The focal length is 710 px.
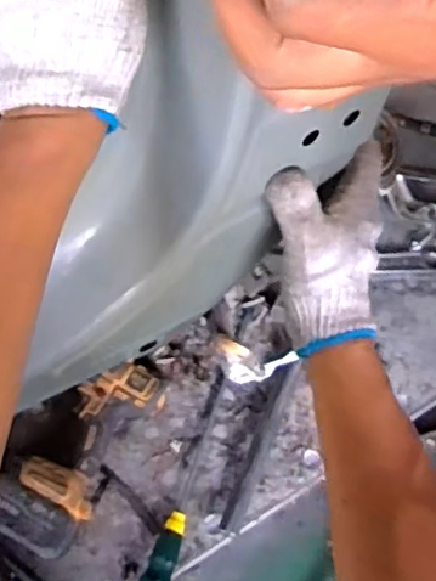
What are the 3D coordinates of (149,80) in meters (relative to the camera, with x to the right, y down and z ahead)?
(-0.037, -0.115, 0.383)

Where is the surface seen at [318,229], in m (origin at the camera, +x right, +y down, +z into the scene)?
(0.063, -0.039, 0.441)

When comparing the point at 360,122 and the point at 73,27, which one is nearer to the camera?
the point at 73,27

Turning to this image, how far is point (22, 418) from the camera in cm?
95.7

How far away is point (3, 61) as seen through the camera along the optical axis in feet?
1.077

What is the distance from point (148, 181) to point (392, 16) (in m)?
0.226

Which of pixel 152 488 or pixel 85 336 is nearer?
pixel 85 336

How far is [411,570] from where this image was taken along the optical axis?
0.398 metres

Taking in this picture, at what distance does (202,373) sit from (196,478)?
13.6cm

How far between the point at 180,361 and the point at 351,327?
545 millimetres

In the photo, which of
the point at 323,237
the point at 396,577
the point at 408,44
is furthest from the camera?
the point at 323,237

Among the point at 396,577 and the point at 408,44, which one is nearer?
the point at 408,44

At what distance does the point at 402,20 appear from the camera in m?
0.224

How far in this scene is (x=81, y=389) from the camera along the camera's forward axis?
0.921 m

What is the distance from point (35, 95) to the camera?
1.042 ft

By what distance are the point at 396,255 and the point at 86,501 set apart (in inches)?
22.27

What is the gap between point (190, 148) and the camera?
39.0 centimetres

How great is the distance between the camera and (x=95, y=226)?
0.446m

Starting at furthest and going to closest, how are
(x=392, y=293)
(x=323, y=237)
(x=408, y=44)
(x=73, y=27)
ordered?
(x=392, y=293), (x=323, y=237), (x=73, y=27), (x=408, y=44)

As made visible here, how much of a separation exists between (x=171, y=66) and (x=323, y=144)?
0.352ft

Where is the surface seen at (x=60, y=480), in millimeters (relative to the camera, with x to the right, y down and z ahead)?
(-182, 217, 851)

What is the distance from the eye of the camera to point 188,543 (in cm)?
89.8

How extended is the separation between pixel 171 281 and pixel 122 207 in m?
0.061
